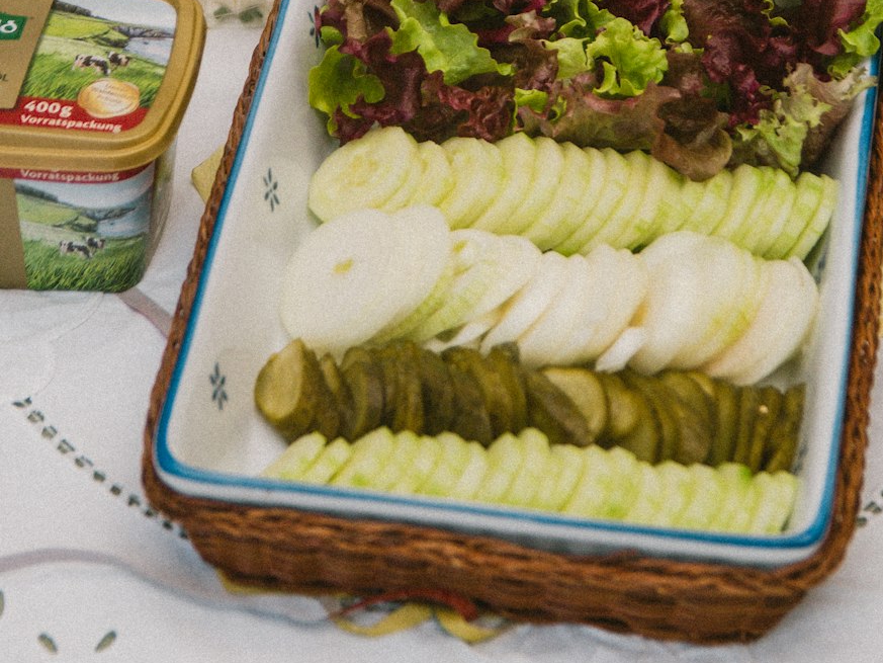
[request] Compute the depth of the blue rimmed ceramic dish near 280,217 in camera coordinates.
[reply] 31.2 in
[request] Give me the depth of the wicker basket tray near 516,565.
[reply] 26.8 in
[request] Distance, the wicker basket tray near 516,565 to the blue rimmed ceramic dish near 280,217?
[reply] 6.6 in
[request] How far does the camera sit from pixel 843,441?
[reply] 27.8 in
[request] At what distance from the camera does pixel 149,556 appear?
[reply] 29.0 in
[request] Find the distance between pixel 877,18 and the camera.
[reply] 32.0 in
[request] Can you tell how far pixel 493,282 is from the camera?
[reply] 29.4 in
